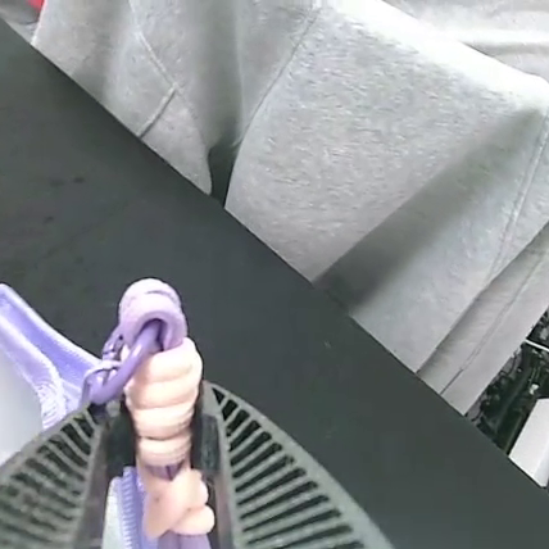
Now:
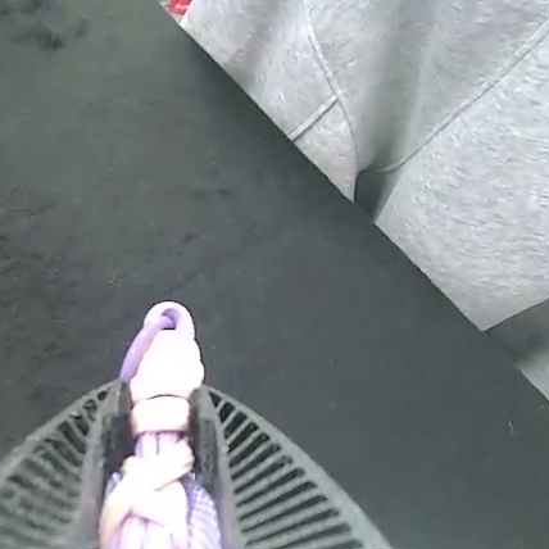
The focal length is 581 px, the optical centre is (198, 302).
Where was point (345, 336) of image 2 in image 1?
[196, 288]
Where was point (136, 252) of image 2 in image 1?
[5, 234]
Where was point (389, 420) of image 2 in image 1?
[237, 350]
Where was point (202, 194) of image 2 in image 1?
[61, 182]
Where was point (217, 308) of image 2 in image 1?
[82, 275]
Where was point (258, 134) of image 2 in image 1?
[108, 129]
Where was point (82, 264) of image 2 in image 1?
out of view
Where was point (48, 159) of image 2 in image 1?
out of view
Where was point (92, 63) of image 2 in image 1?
out of view
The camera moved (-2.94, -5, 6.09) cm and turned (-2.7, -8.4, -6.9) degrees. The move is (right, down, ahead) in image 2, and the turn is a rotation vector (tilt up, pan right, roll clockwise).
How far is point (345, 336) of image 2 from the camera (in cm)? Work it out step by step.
Same point in image 1: (196, 288)
Lens distortion: small
Without the rotation = (196, 288) rotated by (2.7, 8.4, 6.9) degrees = (285, 265)
Shift in y = 265 - 336 = -71 px
Pixels from centre = 265 - 302 = -37 px
Depth = (focal length × move down - pixels from centre × move ahead) / shift = (581 × (-5) - (-37) × 6.09) / (-71) = (-2905 - (-225.33)) / (-71) = -2679.67 / (-71) = 37.7 cm
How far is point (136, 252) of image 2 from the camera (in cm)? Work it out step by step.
Same point in image 1: (5, 234)
Lens distortion: small
Without the rotation = (5, 234) rotated by (2.7, 8.4, 6.9) degrees = (105, 192)
Shift in y = 192 - 252 = -60 px
Pixels from centre = 192 - 302 = -110 px
Depth = (focal length × move down - pixels from centre × move ahead) / shift = (581 × (-5) - (-110) × 6.09) / (-60) = (-2905 - (-669.9)) / (-60) = -2235.1 / (-60) = 37.3 cm
